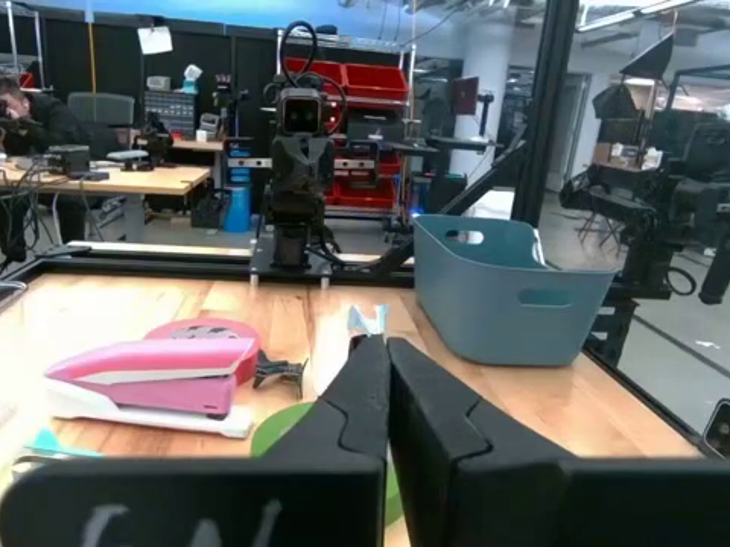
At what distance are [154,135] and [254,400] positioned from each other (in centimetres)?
243.5

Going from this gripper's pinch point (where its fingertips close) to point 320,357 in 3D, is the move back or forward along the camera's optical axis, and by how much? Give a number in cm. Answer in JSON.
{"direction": "forward", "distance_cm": 42.7}

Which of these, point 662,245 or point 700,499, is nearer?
point 700,499

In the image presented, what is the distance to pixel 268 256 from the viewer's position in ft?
2.638

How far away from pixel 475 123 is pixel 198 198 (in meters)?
2.471

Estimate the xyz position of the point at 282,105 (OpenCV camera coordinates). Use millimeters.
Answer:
(-100, -201, 585)

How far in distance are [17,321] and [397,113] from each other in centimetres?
403.4

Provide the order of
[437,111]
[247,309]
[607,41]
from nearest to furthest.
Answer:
[247,309] → [437,111] → [607,41]

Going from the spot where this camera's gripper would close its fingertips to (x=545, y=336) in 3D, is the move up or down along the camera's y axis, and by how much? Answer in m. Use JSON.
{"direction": "down", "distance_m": 0.048}

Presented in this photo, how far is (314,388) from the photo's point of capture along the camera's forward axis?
0.476 m

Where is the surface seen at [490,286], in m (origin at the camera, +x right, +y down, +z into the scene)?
(0.128, 0.013, 0.510)

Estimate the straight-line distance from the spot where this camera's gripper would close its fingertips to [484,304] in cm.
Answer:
42.9

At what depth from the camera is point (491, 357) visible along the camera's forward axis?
0.549 meters

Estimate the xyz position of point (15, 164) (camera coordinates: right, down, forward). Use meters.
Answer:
(-1.492, -0.465, 2.023)

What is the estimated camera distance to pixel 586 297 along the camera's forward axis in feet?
1.728

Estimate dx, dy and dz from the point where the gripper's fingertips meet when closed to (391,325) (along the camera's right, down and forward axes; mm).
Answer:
(28, 48, 528)

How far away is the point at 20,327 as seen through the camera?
53.7 cm

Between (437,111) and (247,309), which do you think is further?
(437,111)

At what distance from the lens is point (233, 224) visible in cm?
429.1

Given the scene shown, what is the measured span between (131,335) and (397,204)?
14.102 feet

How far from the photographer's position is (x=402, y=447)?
8.7 centimetres

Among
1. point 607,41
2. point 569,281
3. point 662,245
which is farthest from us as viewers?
point 607,41

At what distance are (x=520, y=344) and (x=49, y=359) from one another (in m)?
0.491

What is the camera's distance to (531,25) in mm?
4335

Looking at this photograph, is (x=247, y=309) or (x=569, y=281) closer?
(x=569, y=281)

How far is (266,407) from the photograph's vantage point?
17.23 inches

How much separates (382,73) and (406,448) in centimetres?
451.8
